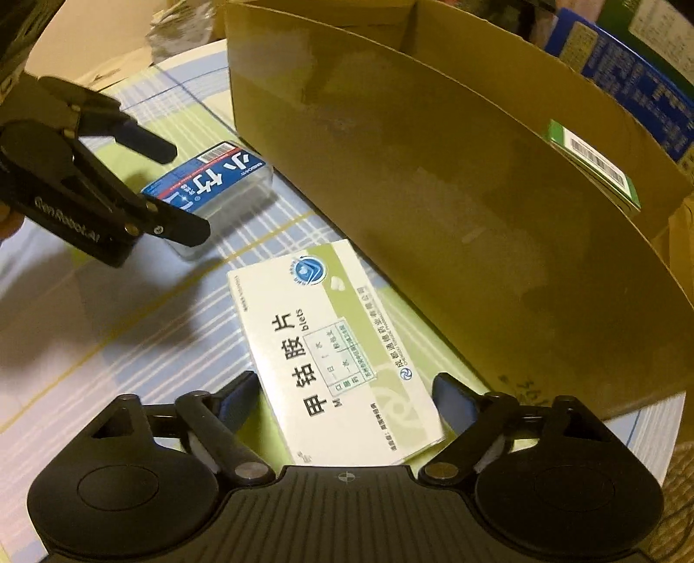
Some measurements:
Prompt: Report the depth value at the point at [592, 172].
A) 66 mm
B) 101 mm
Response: B

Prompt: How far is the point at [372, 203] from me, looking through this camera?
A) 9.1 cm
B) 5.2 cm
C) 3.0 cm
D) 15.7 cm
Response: D

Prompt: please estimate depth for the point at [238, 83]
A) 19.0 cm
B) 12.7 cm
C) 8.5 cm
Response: A

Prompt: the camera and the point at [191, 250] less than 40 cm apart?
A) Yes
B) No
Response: A

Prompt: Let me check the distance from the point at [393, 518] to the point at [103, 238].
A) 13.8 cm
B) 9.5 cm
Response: A

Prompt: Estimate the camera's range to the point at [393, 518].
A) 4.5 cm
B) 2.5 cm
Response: A

